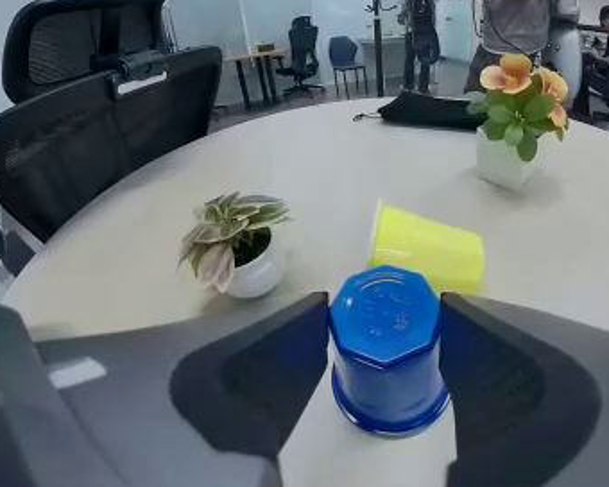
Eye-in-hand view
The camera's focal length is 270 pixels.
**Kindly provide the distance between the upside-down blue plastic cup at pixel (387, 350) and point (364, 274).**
Somewhere around 3.9 centimeters.

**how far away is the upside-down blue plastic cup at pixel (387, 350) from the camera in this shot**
Around 10.2 centimeters.

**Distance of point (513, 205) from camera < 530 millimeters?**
Yes.

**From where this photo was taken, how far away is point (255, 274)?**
21.2 centimeters from the camera.

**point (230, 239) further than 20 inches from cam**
No.

